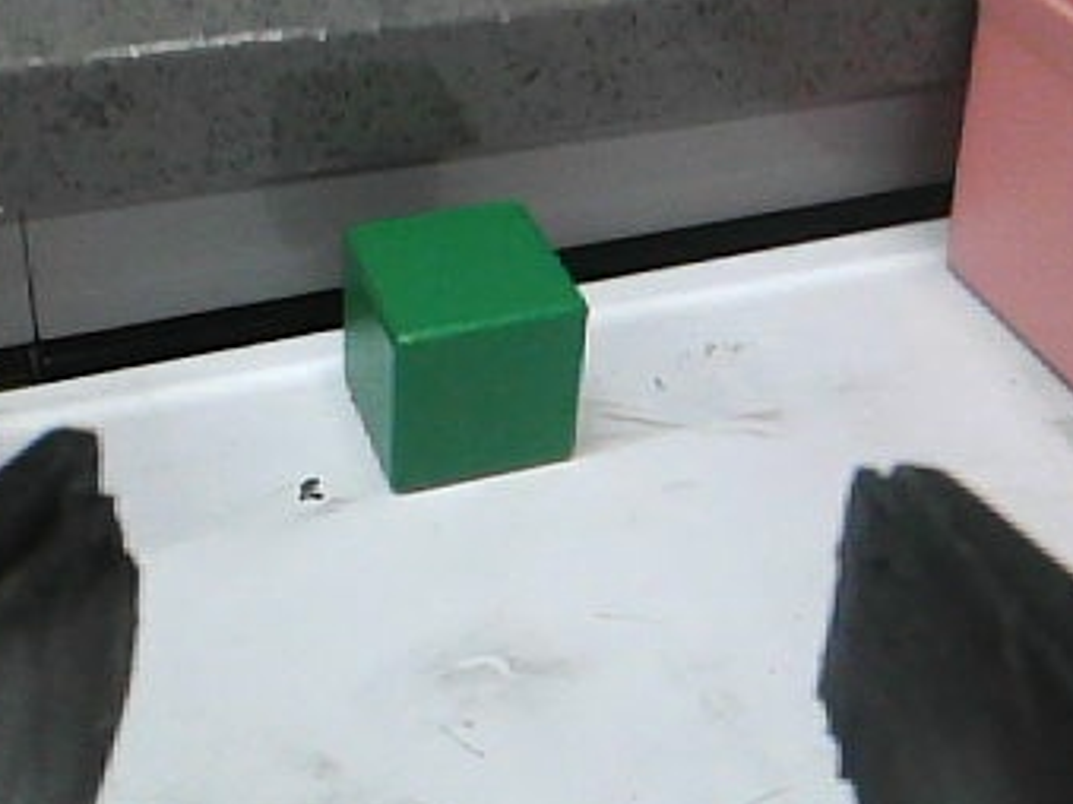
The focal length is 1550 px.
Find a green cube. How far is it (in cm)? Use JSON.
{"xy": [463, 302], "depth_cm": 36.7}
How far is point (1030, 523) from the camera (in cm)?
38.2
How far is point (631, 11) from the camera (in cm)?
40.7
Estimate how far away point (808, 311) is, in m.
0.451
